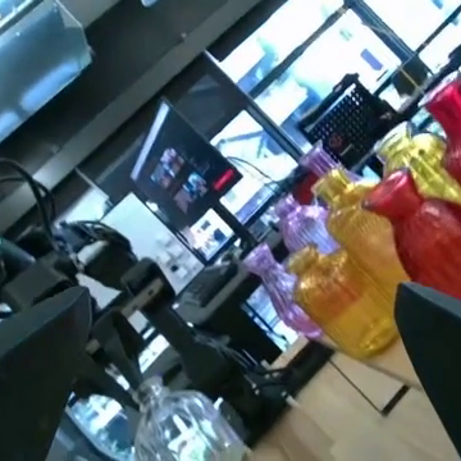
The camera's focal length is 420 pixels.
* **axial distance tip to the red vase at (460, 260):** 12.3 cm.
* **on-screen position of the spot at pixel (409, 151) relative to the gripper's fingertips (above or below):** Above.
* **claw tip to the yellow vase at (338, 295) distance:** 23.7 cm.
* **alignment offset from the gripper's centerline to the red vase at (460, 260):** Right: 13.8 cm, down: 4.4 cm.
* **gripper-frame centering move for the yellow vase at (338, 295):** Right: 9.3 cm, down: 10.4 cm.
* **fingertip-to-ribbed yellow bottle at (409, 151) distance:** 29.5 cm.
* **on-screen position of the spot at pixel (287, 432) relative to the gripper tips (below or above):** Below.
